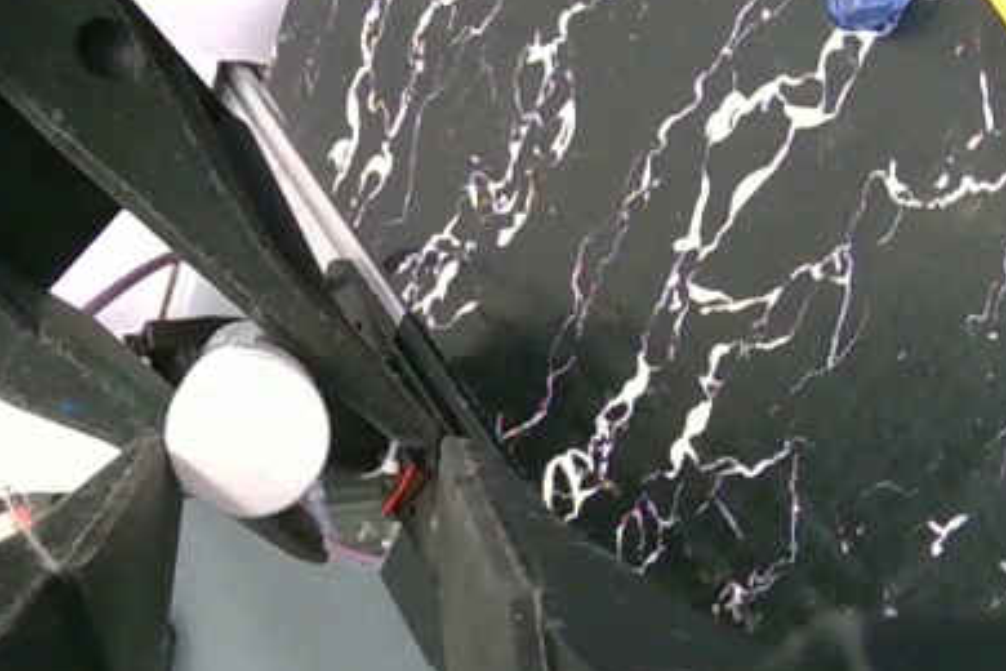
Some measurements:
how wide would u say the small white cap is
Reply in plain English.
Measured across, the small white cap comes to 0.022 m.
How far does the camera sit from the small white cap? Reply in plain English.
From the lens, the small white cap is about 0.146 m away.
